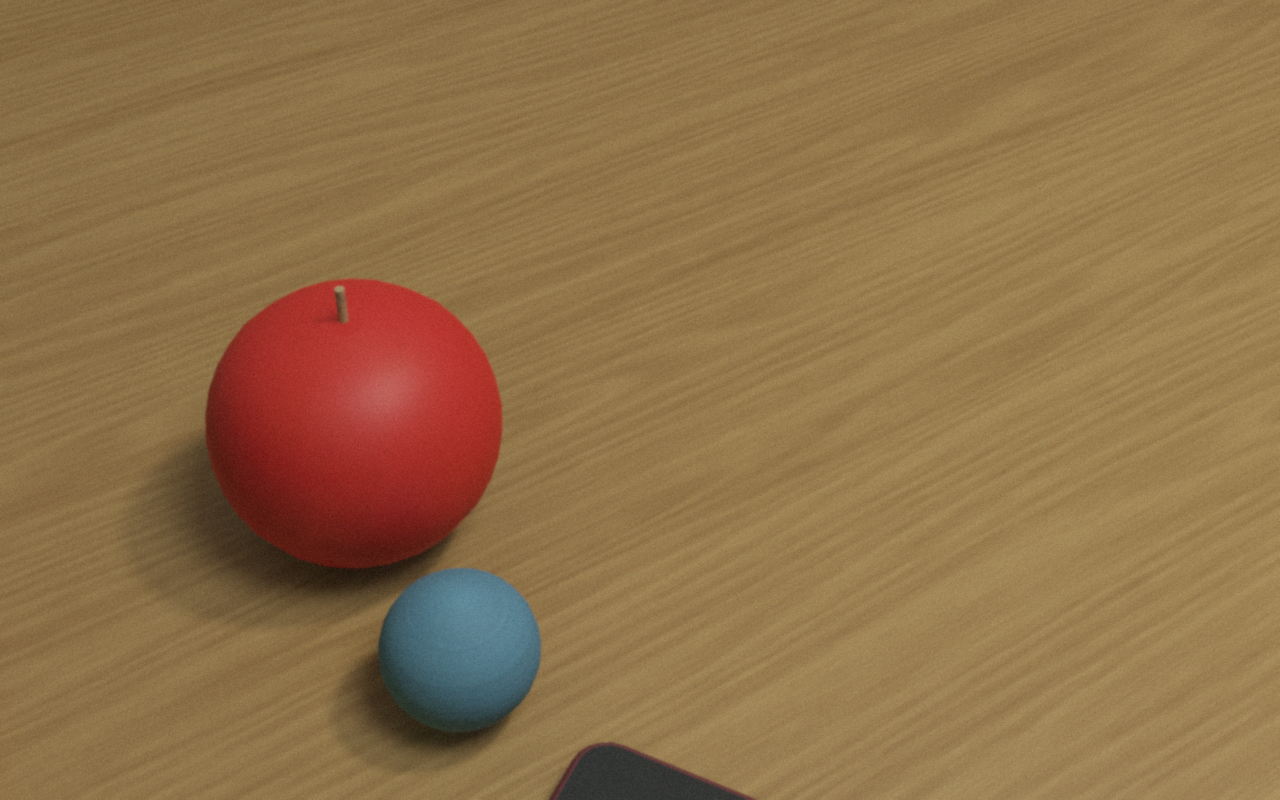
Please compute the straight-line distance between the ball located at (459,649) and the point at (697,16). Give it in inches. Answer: 14.2
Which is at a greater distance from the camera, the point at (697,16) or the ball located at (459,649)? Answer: point at (697,16)
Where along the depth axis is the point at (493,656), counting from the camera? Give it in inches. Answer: 14.8
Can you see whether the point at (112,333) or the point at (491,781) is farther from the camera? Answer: point at (112,333)
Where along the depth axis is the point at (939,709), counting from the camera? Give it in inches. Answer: 16.1
